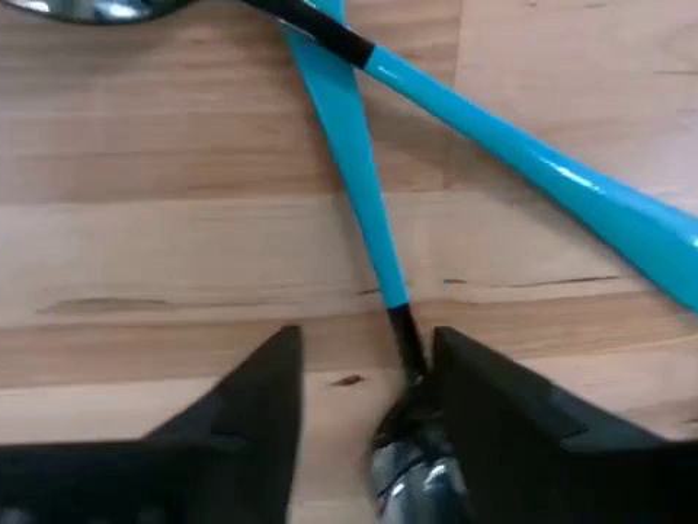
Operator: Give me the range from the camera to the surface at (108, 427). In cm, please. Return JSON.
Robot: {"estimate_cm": 11.4}
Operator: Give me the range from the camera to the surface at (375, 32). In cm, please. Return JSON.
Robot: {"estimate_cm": 8.7}
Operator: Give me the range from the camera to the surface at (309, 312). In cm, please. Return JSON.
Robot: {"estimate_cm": 10.8}
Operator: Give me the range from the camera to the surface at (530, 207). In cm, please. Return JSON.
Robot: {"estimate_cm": 10.5}
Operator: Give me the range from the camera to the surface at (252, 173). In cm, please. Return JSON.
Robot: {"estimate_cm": 9.5}
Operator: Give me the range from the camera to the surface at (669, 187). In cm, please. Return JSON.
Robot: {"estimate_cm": 10.7}
